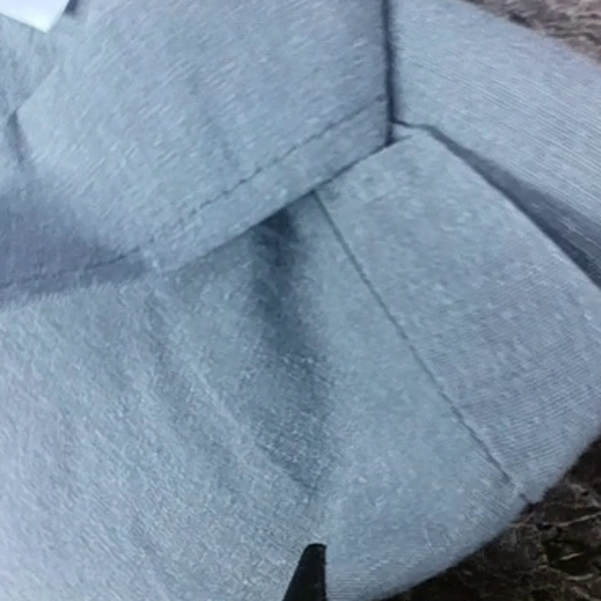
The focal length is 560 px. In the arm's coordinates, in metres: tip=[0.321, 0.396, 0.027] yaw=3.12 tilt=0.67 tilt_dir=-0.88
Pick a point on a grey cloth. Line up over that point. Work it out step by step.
Grey cloth: at (267, 259)
Where the gripper would land: (371, 538)
Error right in the picture ~ -0.013 m
Error up in the picture ~ 0.056 m
Picture right, in the arm's axes = (cos(yaw), sin(yaw)) = (cos(3.12), sin(3.12)) = (-1.000, 0.022)
Picture up, in the arm's axes = (-sin(yaw), cos(yaw)) = (-0.022, -1.000)
Move = error right * picture right + error up * picture up = -0.013 * (-1.000, 0.022) + 0.056 * (-0.022, -1.000) = (0.012, -0.056) m
New position = tip + move = (0.321, 0.396) + (0.012, -0.056) = (0.333, 0.340) m
Distance to move = sqrt(0.012**2 + (-0.056)**2) = 0.057 m
Lined up to begin with (within 0.02 m)? 0.057 >= 0.02, so no
